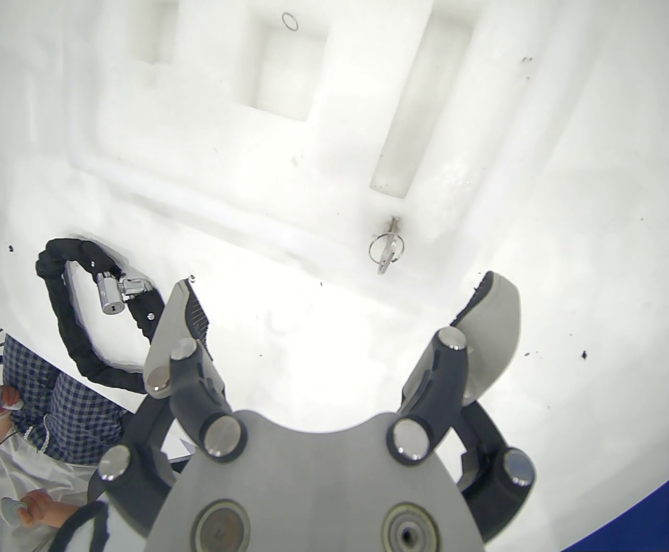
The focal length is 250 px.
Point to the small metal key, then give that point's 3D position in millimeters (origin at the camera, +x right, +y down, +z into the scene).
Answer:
(387, 245), at (38, -12, 158)

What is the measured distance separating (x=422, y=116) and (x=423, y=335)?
16.5cm

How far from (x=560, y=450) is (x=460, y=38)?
34.9 centimetres

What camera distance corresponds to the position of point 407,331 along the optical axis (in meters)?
0.214

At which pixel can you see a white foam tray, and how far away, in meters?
(209, 156), 0.167 meters

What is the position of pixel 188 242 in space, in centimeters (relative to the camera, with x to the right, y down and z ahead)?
(-13.3, -2.1, 23.8)

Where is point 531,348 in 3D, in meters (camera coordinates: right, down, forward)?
(0.165, 0.068, 0.191)

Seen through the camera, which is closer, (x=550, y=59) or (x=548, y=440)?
(x=550, y=59)

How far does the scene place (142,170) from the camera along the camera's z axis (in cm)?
17.6

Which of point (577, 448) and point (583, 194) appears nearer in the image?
point (583, 194)

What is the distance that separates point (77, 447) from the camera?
599 mm

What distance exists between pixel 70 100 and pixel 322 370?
308 mm

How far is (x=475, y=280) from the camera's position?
185 millimetres

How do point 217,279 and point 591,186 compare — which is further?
point 217,279

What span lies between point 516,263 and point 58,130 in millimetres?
431

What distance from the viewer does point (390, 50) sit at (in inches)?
5.03

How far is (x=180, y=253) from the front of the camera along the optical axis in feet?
0.805

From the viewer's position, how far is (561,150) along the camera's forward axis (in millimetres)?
144

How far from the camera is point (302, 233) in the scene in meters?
0.173
